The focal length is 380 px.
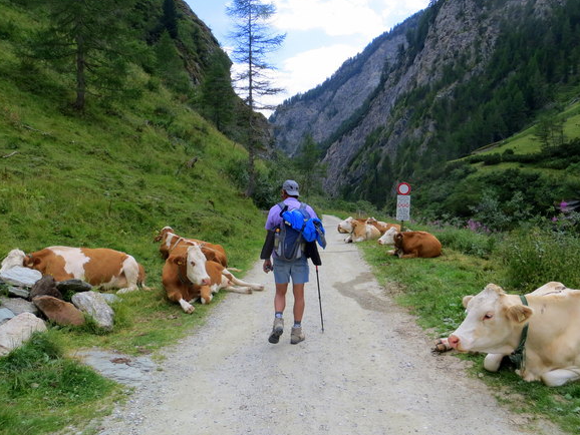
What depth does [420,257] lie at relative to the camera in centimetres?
1136

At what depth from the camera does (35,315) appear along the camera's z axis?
203 inches

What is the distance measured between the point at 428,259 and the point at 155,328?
791cm

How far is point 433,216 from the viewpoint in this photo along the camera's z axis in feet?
76.9

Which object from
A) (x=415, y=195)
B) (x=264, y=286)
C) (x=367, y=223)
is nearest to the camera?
(x=264, y=286)

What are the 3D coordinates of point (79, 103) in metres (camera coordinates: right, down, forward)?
(-9.80, -5.31, 17.84)

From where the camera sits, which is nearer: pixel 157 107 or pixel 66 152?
pixel 66 152

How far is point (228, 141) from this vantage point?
1259 inches

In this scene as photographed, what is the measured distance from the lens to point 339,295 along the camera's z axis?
817 cm

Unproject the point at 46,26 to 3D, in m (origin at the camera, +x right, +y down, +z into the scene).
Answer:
(-14.52, -11.41, 22.76)

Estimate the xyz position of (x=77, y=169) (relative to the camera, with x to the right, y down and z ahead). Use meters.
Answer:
(-7.05, -1.59, 12.76)

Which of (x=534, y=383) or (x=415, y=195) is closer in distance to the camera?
(x=534, y=383)

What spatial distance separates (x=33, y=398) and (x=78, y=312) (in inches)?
82.4

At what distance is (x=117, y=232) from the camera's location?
414 inches

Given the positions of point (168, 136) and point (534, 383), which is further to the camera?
point (168, 136)

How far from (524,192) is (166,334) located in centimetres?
5487

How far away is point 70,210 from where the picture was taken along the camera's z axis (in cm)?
989

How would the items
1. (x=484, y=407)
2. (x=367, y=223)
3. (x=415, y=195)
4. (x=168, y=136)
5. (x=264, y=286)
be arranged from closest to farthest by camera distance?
(x=484, y=407), (x=264, y=286), (x=367, y=223), (x=168, y=136), (x=415, y=195)

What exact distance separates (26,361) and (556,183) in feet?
185

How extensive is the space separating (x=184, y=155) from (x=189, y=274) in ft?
50.0

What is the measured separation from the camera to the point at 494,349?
4086 mm

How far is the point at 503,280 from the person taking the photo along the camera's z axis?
701cm

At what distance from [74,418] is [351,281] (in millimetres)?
7070
